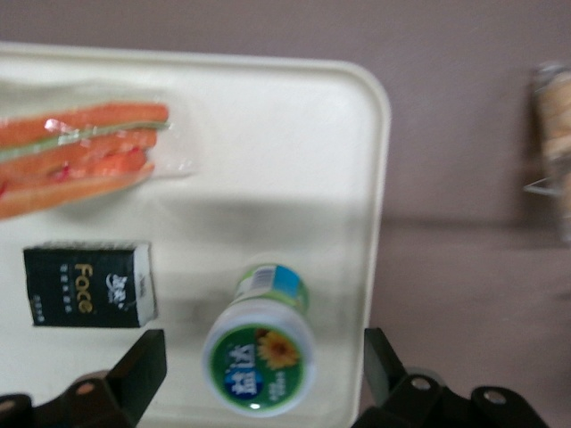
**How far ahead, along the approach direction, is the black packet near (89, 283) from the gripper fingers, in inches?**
2.3 in

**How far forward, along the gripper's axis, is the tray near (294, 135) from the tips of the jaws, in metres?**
0.081 m

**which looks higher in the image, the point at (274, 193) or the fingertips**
the point at (274, 193)

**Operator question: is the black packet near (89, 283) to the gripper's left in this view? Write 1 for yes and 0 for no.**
1

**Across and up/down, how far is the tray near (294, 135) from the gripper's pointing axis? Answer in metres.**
right by 0.013 m; up by 0.095 m

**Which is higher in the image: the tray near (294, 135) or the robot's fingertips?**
the tray near (294, 135)

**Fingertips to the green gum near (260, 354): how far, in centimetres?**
1.3 cm

